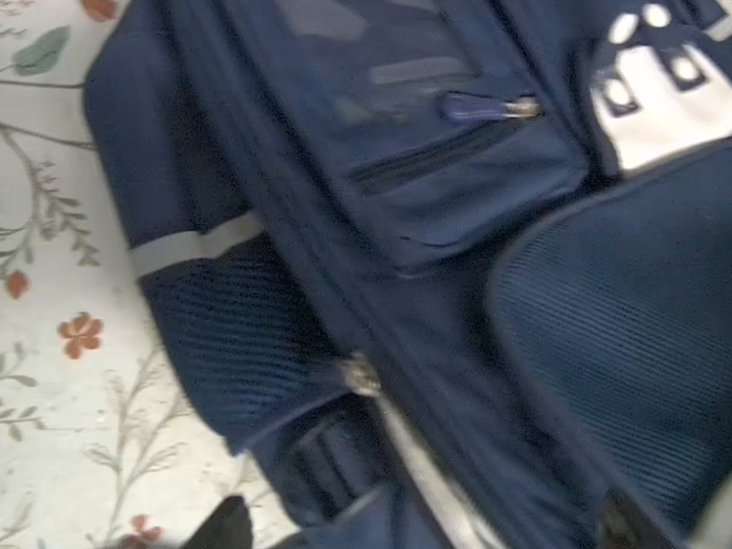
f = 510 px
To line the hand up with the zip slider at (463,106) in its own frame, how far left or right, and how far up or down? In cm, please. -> Right by 2.2cm / up by 3.0cm.
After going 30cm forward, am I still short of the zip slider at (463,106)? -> No.
